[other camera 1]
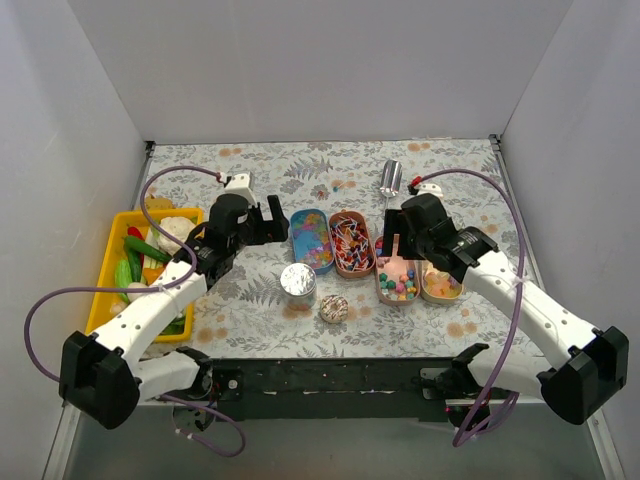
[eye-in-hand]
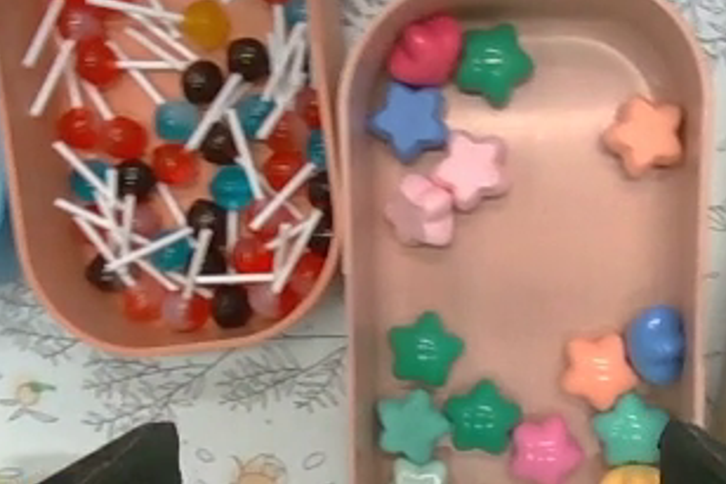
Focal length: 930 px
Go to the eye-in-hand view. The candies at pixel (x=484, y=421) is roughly 0.022 meters across.
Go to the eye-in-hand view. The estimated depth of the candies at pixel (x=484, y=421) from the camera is 0.292 meters.
